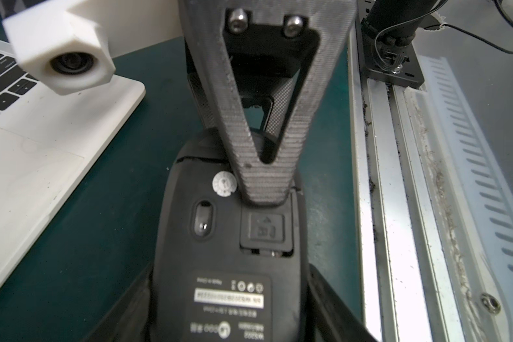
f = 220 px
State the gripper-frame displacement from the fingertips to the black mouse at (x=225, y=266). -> Left 0.002 m, up 0.022 m, back 0.013 m
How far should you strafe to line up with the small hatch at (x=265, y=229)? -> Right 0.012 m
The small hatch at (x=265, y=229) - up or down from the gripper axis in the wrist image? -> Up
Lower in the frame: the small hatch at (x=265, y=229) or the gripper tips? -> The gripper tips
